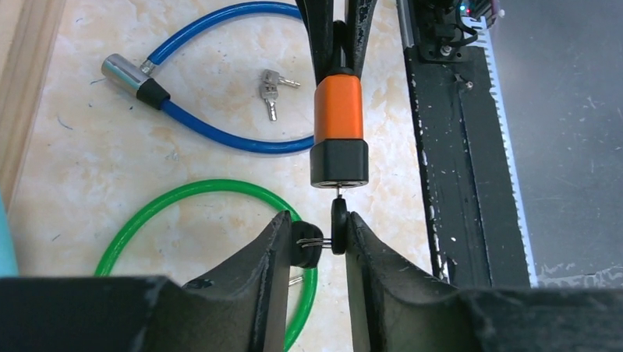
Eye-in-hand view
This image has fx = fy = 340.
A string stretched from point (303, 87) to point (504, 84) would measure 10.9 inches.
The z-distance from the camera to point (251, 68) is 14.4 inches.
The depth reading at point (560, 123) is 17.8 inches.
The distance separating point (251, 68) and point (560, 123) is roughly 16.4 inches.
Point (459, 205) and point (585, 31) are 14.6 inches apart.
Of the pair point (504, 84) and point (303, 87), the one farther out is point (504, 84).
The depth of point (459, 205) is 15.4 inches.
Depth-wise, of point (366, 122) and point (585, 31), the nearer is point (366, 122).
